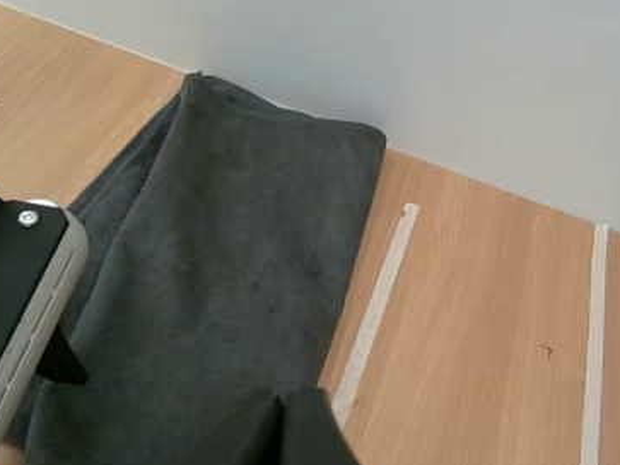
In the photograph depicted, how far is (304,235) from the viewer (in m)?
0.48

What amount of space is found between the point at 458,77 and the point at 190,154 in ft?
0.72

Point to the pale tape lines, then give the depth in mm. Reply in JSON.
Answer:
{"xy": [371, 306], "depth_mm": 471}

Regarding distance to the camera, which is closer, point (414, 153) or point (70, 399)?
point (70, 399)

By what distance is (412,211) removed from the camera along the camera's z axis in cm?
53.9

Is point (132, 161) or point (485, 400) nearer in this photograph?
point (485, 400)

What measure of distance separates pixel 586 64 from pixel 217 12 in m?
0.30

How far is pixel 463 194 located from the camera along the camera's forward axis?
0.56 meters

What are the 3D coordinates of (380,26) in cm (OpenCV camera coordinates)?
(5.5, -16.0, 51.1)

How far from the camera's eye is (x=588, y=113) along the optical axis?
1.633ft

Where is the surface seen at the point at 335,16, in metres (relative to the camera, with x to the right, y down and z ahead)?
(0.021, -0.170, 0.519)

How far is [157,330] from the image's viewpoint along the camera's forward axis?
0.42 meters

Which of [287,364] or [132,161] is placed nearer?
[287,364]

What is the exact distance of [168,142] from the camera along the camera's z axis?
51.2 centimetres

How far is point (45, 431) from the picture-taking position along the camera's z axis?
364 mm

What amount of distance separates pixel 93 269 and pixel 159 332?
2.68 inches

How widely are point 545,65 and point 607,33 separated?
0.162 ft

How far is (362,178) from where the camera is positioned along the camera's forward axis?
0.53 metres
